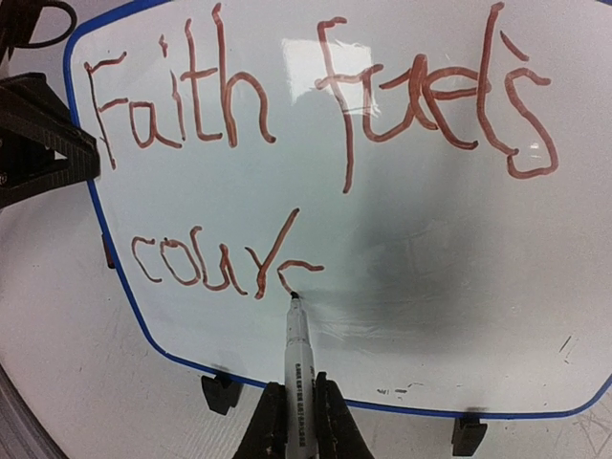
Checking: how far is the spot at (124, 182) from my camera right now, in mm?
Around 141mm
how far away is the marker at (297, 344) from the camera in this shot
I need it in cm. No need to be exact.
Around 11cm
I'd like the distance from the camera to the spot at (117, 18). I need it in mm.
Around 102mm
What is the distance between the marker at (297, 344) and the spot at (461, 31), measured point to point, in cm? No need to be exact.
Around 11cm
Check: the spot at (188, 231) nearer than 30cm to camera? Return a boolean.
True
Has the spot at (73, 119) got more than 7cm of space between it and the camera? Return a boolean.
True
